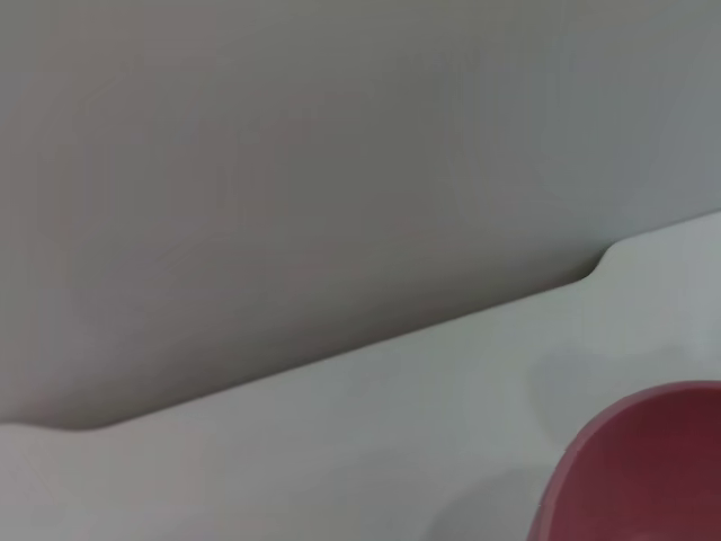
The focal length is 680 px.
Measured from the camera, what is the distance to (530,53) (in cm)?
34.7

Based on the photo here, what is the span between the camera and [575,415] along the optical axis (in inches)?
14.55

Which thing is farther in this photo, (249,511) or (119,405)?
(119,405)

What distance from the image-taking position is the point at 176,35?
0.882 ft

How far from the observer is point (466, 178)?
0.39 meters

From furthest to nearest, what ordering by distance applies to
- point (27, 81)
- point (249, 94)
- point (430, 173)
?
point (430, 173) > point (249, 94) > point (27, 81)

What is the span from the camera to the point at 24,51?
24.9cm

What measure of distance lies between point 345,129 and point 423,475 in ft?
0.57

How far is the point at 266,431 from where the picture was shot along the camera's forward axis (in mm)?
354

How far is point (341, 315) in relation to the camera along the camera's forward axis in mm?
413

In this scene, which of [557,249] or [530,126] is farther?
[557,249]

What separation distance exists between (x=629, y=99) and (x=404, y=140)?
145mm

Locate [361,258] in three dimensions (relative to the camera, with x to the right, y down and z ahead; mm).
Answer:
(5, -8, 390)

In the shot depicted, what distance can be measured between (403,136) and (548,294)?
0.16m

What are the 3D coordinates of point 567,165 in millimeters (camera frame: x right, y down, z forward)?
(128, -65, 413)

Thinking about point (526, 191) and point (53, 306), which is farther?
point (526, 191)

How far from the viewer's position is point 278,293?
1.245ft

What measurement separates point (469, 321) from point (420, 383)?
0.198 feet

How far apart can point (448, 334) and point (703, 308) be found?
16.6cm

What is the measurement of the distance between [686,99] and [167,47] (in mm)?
314

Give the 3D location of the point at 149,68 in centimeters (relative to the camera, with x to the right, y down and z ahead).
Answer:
(-8.0, -8.1, 27.2)

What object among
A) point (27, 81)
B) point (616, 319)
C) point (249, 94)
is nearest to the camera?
point (27, 81)

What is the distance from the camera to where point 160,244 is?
1.071ft
